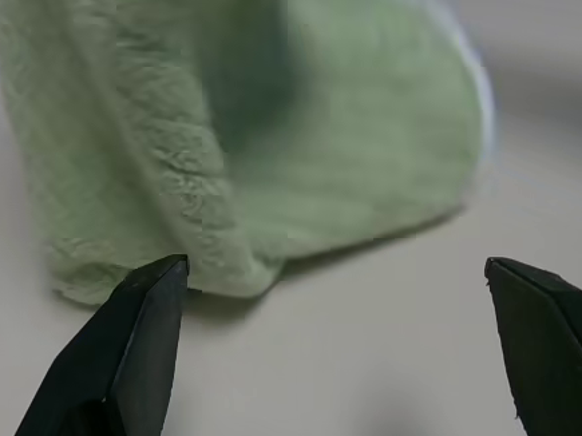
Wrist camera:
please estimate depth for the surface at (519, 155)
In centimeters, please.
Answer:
30.3 cm.
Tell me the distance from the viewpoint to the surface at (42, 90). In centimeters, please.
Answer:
15.5 cm.
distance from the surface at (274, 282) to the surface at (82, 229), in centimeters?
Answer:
7.8 cm.
